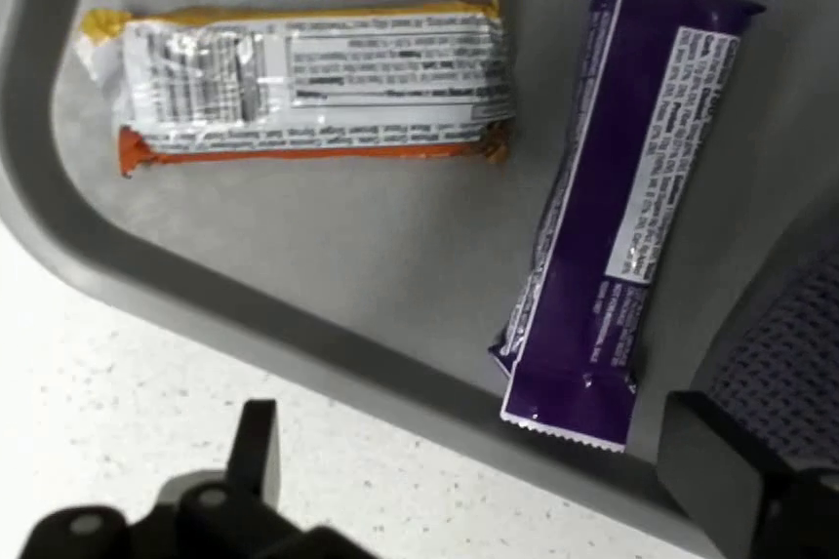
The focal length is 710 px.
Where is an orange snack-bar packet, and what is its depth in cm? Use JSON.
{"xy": [236, 84], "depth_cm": 19.3}
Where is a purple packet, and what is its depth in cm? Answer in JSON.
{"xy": [661, 47], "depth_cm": 19.6}
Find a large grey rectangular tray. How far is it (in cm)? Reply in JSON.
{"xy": [332, 266], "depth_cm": 23.8}
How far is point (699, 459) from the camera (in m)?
0.141
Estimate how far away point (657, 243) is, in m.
0.209
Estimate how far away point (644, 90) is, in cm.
20.0
